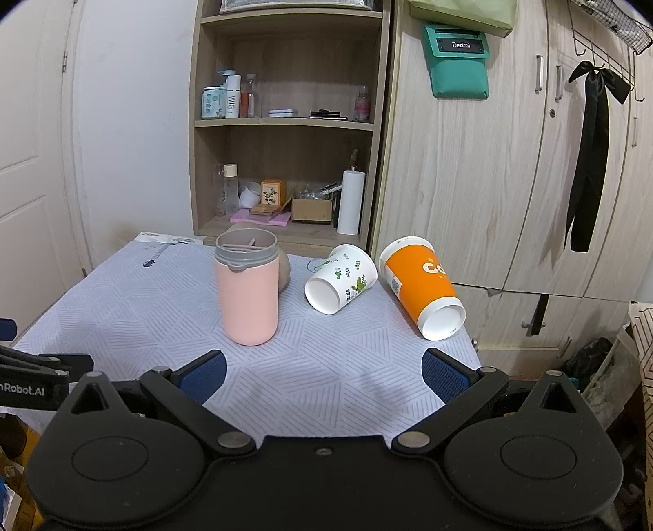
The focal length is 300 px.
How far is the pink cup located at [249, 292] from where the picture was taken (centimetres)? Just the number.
27.8
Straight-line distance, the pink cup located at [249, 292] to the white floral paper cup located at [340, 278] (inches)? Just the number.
5.0
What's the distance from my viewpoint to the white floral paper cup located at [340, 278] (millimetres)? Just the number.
366
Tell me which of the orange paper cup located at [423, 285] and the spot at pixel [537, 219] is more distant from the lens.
spot at pixel [537, 219]
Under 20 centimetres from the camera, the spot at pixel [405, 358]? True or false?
false
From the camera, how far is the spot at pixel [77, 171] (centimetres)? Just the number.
104.9
